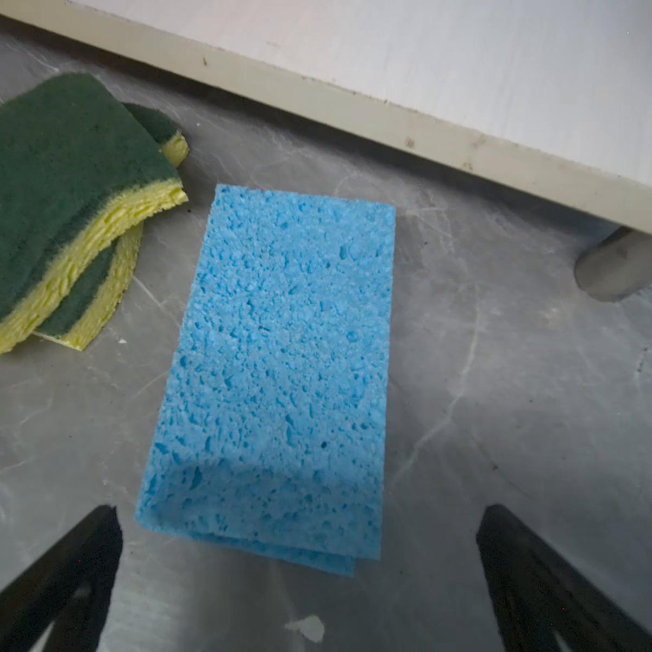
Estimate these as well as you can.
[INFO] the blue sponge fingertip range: 0.050 m
